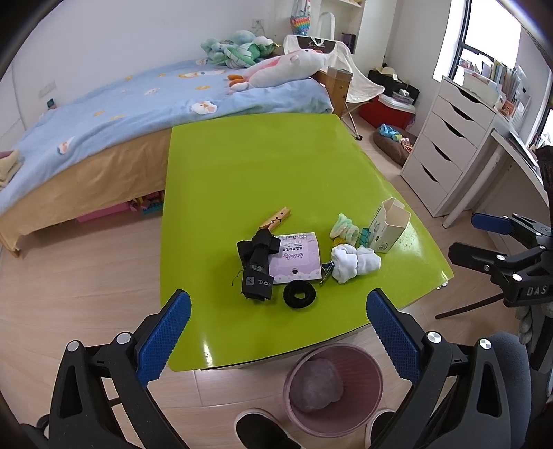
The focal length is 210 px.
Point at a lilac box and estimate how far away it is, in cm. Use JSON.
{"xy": [298, 261], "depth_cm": 25.6}
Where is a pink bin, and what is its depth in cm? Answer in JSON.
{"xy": [359, 371], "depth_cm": 40.0}
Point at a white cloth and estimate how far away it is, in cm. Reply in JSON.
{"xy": [350, 261], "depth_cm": 24.9}
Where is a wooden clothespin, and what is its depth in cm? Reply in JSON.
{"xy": [277, 219], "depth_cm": 30.7}
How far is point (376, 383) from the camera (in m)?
0.336
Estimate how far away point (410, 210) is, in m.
0.384
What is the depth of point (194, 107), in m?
0.510
